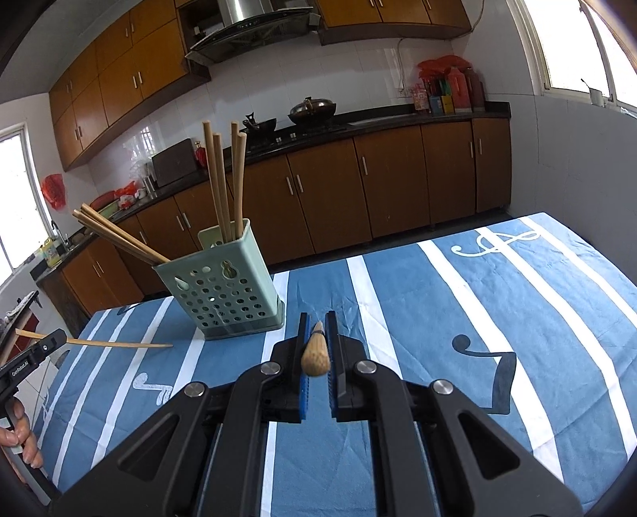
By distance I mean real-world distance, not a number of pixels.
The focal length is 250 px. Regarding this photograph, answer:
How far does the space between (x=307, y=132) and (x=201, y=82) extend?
1.01m

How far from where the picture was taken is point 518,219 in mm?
405

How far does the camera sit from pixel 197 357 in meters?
0.31

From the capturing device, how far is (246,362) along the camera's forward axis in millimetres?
293

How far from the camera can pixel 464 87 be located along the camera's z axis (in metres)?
1.19

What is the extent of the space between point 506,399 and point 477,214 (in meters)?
1.87

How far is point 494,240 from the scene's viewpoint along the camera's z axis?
1.226ft

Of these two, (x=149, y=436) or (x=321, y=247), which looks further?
(x=321, y=247)

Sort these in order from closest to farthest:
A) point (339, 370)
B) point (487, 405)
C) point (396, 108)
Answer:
point (339, 370) < point (487, 405) < point (396, 108)

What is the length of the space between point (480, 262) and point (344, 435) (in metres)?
0.33

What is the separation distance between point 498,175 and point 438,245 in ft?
5.09

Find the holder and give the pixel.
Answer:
(222, 286)

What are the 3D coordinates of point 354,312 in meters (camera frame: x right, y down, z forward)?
(0.048, 0.073, 0.328)

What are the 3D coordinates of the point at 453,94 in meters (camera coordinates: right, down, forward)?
(0.973, -1.187, 1.291)

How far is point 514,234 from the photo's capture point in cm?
37.0

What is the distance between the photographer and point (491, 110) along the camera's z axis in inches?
49.74

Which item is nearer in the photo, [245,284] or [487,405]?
[487,405]

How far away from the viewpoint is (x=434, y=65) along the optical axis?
1.30 meters
